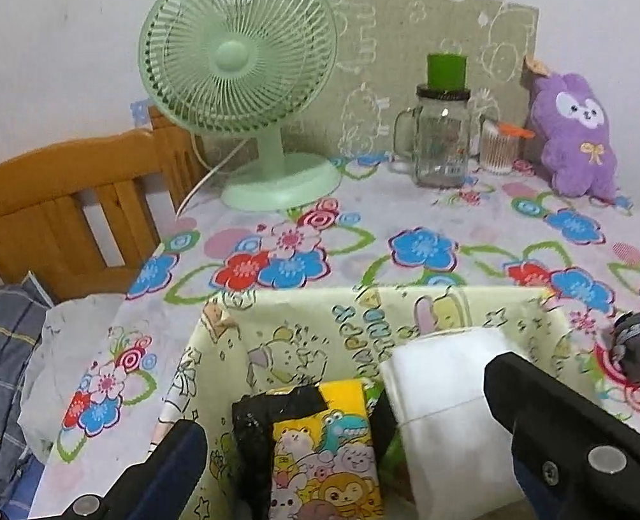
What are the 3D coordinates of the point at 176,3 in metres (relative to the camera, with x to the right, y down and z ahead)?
(-0.155, -0.275, 0.331)

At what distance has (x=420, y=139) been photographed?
50.2 cm

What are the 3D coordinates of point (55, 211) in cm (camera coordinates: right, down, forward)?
(-56.5, -12.2, 69.7)

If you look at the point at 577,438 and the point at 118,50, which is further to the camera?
the point at 118,50

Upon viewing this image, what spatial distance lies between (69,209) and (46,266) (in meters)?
0.19

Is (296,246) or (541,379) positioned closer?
(541,379)

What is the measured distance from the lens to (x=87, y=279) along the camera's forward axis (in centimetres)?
79.9

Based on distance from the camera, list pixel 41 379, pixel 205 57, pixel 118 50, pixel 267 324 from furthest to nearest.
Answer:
pixel 118 50 → pixel 41 379 → pixel 205 57 → pixel 267 324

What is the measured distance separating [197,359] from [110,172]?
609mm

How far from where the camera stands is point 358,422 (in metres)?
0.18

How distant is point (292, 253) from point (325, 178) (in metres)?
0.17

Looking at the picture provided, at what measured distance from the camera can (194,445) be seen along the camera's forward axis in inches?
3.79

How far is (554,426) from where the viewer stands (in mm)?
65

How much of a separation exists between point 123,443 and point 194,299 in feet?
0.54

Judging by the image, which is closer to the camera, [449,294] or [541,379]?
[541,379]

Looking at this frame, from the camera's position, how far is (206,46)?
352 millimetres

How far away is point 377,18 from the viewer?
526 mm

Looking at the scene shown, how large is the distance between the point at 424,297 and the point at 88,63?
708 mm

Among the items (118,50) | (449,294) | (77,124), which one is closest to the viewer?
(449,294)

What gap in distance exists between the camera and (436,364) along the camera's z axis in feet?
0.55

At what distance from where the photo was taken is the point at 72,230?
0.72 m

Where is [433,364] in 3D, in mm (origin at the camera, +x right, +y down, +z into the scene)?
(52, 47, 169)

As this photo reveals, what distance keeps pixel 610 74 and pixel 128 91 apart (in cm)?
85.0
